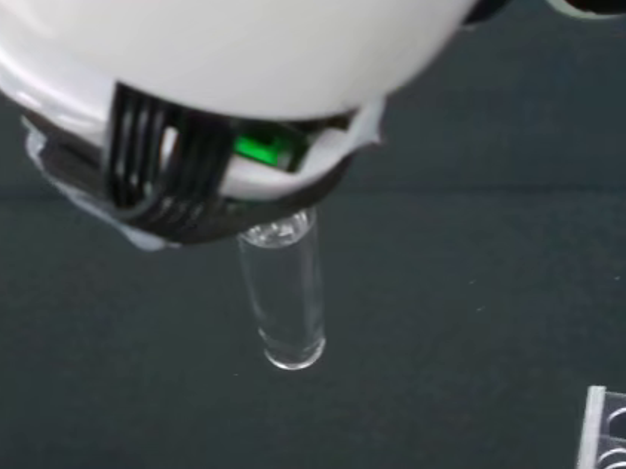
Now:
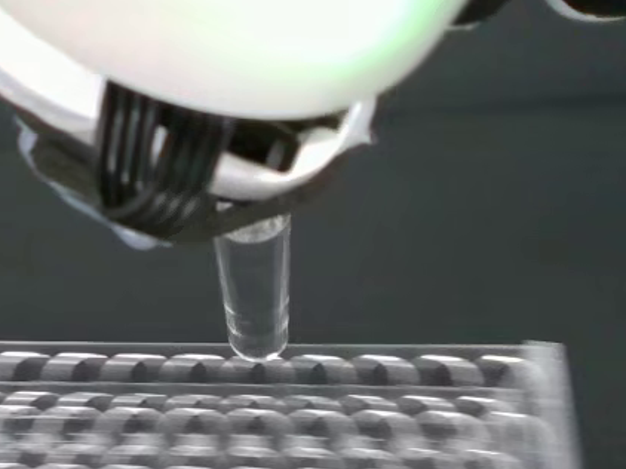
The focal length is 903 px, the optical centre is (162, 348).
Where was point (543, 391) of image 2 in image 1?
out of view
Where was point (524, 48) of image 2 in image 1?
out of view
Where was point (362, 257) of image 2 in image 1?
out of view
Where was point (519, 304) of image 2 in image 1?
out of view
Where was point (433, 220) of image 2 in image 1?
out of view
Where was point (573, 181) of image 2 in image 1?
out of view
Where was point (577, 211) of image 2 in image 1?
out of view
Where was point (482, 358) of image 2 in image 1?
out of view
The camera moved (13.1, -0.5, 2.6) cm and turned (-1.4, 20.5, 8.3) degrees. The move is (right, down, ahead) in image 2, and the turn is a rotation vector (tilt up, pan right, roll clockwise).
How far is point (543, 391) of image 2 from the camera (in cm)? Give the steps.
Match in image 1: out of view, so can't triangulate
Estimated depth ≈ 40.2 cm
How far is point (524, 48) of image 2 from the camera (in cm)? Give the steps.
Match in image 1: out of view, so can't triangulate
Estimated depth ≈ 55.3 cm
